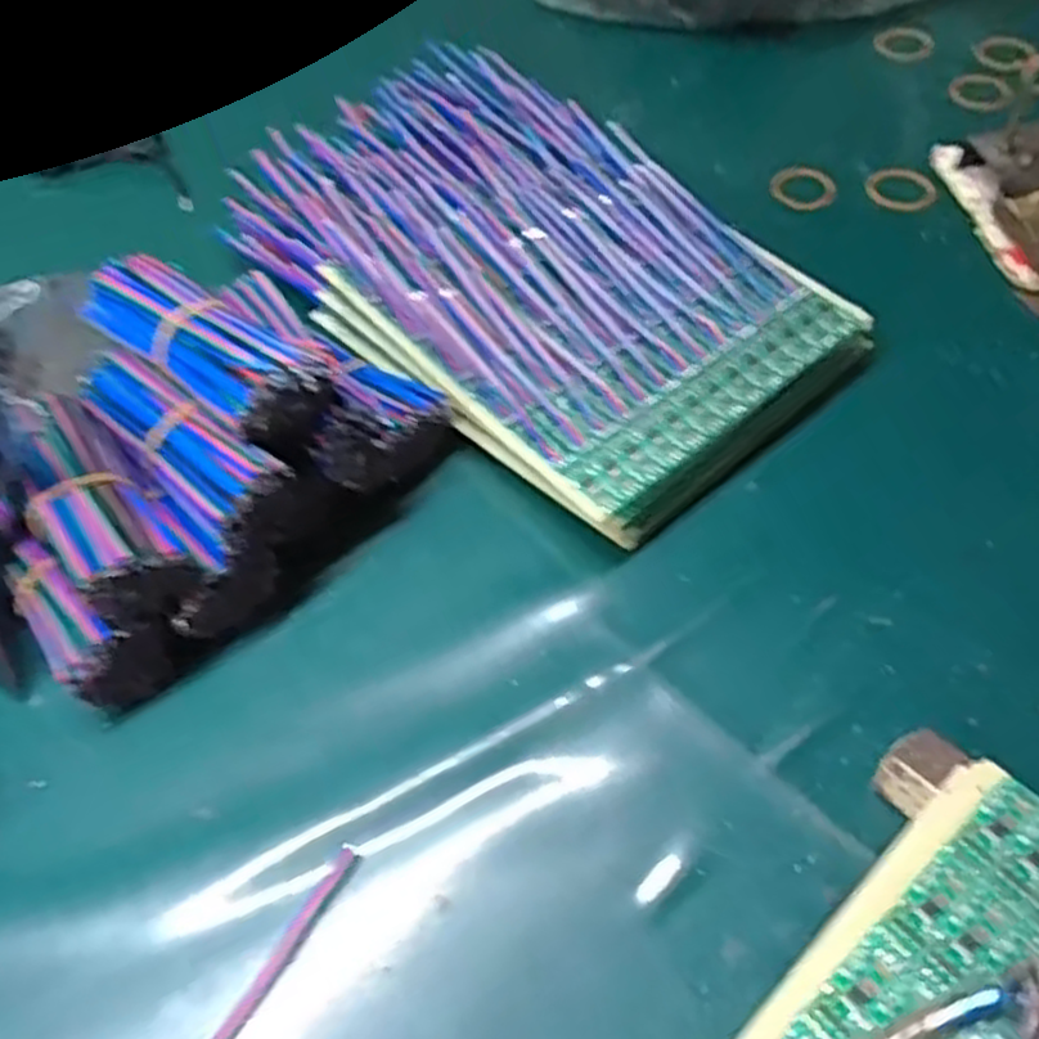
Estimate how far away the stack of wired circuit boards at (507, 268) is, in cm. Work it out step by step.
Edge pixels: (272, 131), (725, 474)
Real span ≈ 27.7 cm
Apparent span = √((725 - 272)² + (474 - 131)²) = 568 px
Focal length ≈ 960 px
Distance from the camera = focal length · real span / apparent span = 960 · 27.7 / 568 = 46.8 cm
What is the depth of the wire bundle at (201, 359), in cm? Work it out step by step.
Edge pixels: (89, 283), (323, 423)
Real span ≈ 10.5 cm
Apparent span = √((323 - 89)² + (423 - 283)²) = 273 px
Distance from the camera = focal length · real span / apparent span = 960 · 10.5 / 273 = 36.9 cm
